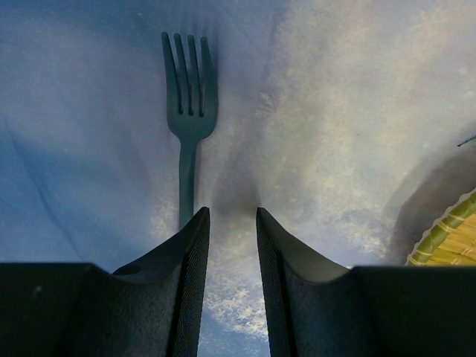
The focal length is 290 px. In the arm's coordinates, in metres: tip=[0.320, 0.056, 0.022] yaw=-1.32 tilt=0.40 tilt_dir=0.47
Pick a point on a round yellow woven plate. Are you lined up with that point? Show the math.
Round yellow woven plate: at (448, 245)
Where the gripper would land: (233, 209)
Gap right in the picture ≈ 0.106 m
Gap up in the picture ≈ -0.008 m
Picture right, in the arm's axes = (cos(yaw), sin(yaw)) = (cos(-1.32), sin(-1.32)) = (0.248, -0.969)
Picture up, in the arm's axes = (-sin(yaw), cos(yaw)) = (0.969, 0.248)
Move = gap right · picture right + gap up · picture up = 0.106 · (0.248, -0.969) + (-0.008) · (0.969, 0.248) = (0.019, -0.105) m
Goal = tip + move = (0.320, 0.056) + (0.019, -0.105) = (0.339, -0.049) m
Distance to move = √(0.019² + (-0.105)²) = 0.107 m
Lined up (within 0.02 m)? 0.107 ≥ 0.02, so no
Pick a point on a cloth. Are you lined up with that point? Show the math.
Cloth: at (346, 115)
Where the gripper would land: (233, 209)
Gap right in the picture ≈ 0.048 m
Gap up in the picture ≈ 0.052 m
Picture right, in the arm's axes = (cos(yaw), sin(yaw)) = (cos(-1.32), sin(-1.32)) = (0.248, -0.969)
Picture up, in the arm's axes = (-sin(yaw), cos(yaw)) = (0.969, 0.248)
Move = gap right · picture right + gap up · picture up = 0.048 · (0.248, -0.969) + 0.052 · (0.969, 0.248) = (0.062, -0.034) m
Goal = tip + move = (0.320, 0.056) + (0.062, -0.034) = (0.382, 0.022) m
Distance to move = √(0.062² + (-0.034)²) = 0.071 m
Lined up (within 0.02 m)? 0.071 ≥ 0.02, so no
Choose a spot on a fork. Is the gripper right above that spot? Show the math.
Fork: at (192, 102)
Where the gripper would land: (233, 209)
Gap right in the picture ≈ -0.019 m
Gap up in the picture ≈ 0.055 m
Picture right, in the arm's axes = (cos(yaw), sin(yaw)) = (cos(-1.32), sin(-1.32)) = (0.248, -0.969)
Picture up, in the arm's axes = (-sin(yaw), cos(yaw)) = (0.969, 0.248)
Move = gap right · picture right + gap up · picture up = -0.019 · (0.248, -0.969) + 0.055 · (0.969, 0.248) = (0.049, 0.032) m
Goal = tip + move = (0.320, 0.056) + (0.049, 0.032) = (0.369, 0.088) m
Distance to move = √(0.049² + 0.032²) = 0.059 m
Lined up (within 0.02 m)? 0.059 ≥ 0.02, so no
